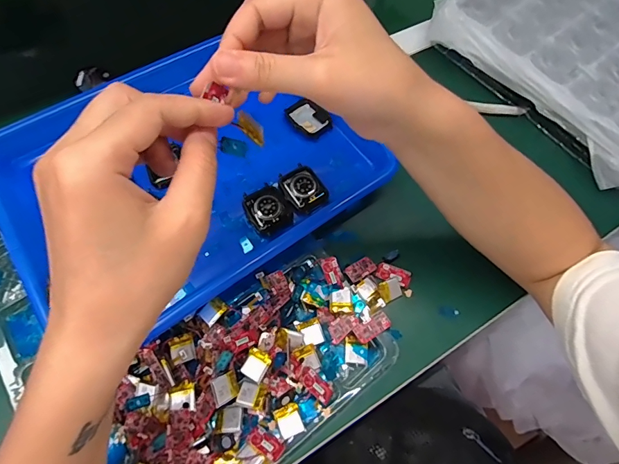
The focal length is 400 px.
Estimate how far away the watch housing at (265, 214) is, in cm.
36.2
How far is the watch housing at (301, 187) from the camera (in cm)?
37.3
